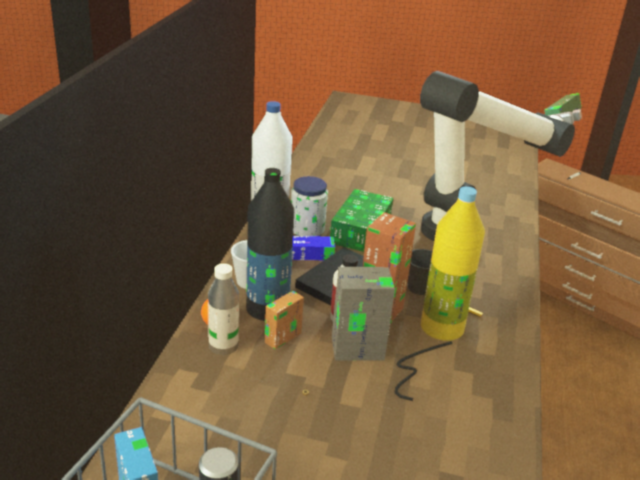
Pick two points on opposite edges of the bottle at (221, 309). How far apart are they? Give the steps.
True span ≈ 5.4 cm
Endpoints: (208, 309), (238, 309)
Span in the image = 238 - 208 = 30 px
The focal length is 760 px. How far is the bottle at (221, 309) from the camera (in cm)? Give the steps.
Depth = focal length × true span / span in the image = 760 × 5.4 / 30 = 136.8 cm
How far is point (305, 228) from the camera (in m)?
1.76
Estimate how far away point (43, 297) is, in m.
1.51
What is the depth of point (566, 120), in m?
1.98
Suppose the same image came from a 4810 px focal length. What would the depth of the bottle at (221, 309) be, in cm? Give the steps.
Depth = focal length × true span / span in the image = 4810 × 5.4 / 30 = 865.8 cm
